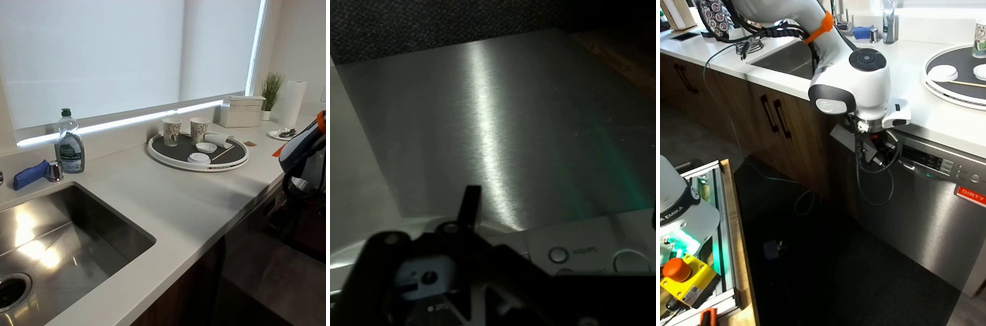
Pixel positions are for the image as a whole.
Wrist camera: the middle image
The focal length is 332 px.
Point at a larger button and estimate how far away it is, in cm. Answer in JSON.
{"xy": [630, 261], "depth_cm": 20.4}
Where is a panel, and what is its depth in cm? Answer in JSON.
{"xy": [592, 236], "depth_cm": 22.1}
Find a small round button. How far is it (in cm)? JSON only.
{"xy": [558, 255], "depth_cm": 21.1}
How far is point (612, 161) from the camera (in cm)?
31.2
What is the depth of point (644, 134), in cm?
34.4
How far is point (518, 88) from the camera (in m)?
0.495
